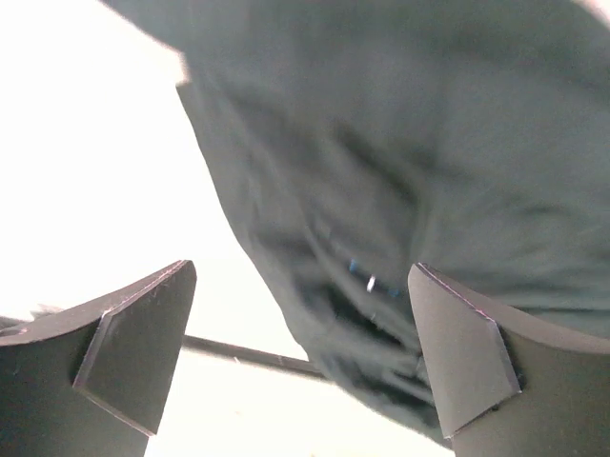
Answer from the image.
Q1. Based on this photo, what's the distance between the point at <105, 136> and the point at <461, 194>? Measure in centimetres.
A1. 28 cm

Q2. Quick one: depth of the point at <461, 194>? Measure in centimetres.
A2. 23 cm

Q3. How distant is the point at <555, 100> from the point at <242, 305>? Measure in centimetres.
A3. 26 cm

